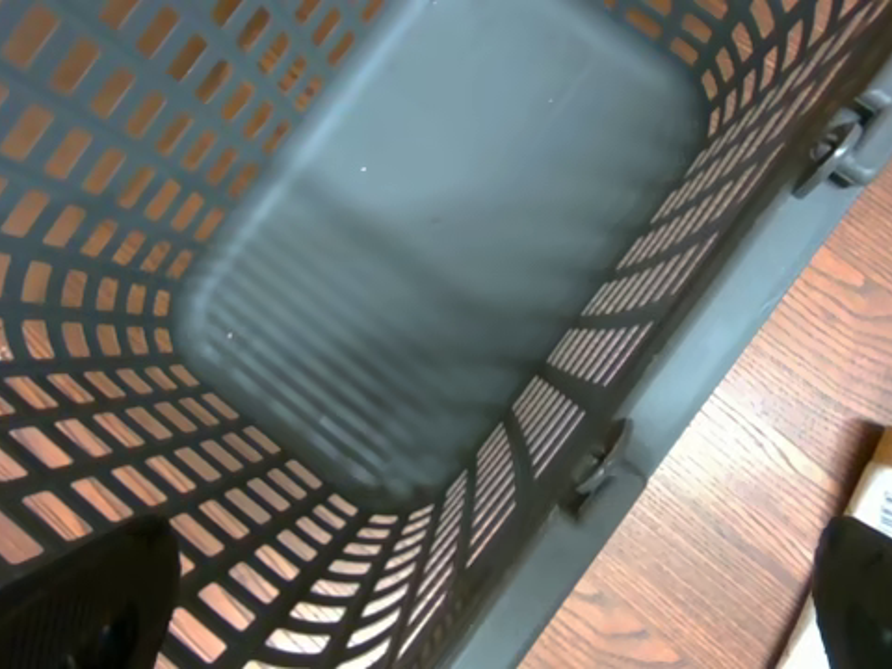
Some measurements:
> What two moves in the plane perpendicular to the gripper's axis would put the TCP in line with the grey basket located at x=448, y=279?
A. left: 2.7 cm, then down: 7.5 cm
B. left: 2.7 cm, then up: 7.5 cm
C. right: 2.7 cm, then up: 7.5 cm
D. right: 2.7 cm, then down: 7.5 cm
A.
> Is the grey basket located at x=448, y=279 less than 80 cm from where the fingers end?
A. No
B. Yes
B.
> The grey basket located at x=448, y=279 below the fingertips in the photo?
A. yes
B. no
B.
